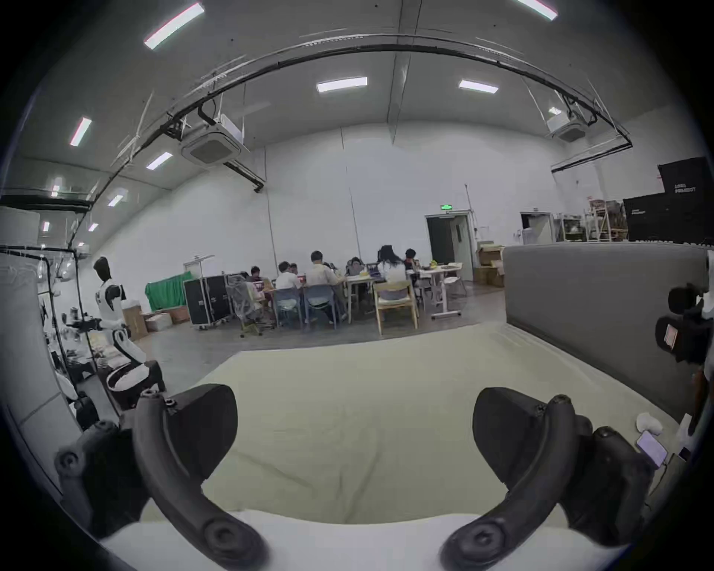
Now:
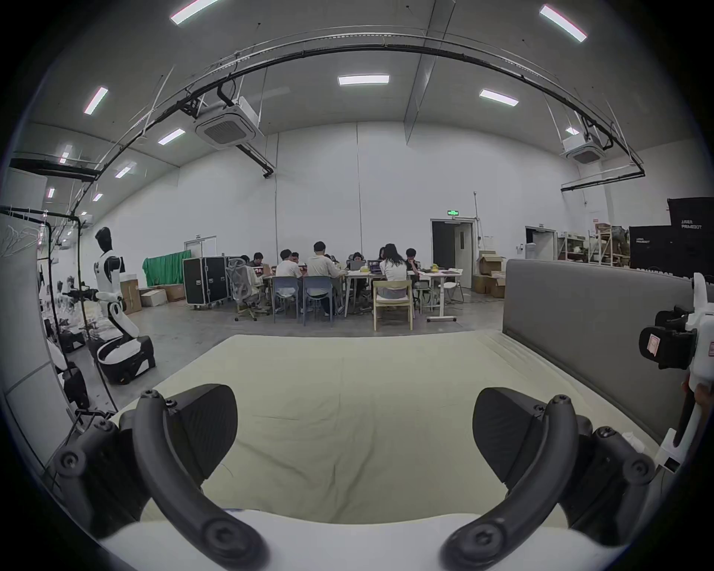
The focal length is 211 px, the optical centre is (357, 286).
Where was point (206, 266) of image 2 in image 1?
[207, 286]
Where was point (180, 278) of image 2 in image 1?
[182, 301]
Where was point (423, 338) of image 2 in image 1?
[427, 337]
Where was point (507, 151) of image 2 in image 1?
[493, 139]
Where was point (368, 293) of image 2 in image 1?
[370, 296]
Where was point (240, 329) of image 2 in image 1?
[246, 346]
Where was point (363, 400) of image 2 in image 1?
[367, 405]
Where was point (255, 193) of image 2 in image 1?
[247, 209]
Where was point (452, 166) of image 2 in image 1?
[440, 161]
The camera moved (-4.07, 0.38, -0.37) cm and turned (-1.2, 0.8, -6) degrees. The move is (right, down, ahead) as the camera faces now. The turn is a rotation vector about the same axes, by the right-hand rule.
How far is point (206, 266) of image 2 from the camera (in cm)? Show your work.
In image 1: (207, 286)
Lens distortion: too large to triangulate
Depth ≈ 429.8 cm
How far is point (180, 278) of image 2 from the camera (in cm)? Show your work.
In image 1: (182, 301)
Lens distortion: too large to triangulate
Depth ≈ 602.3 cm
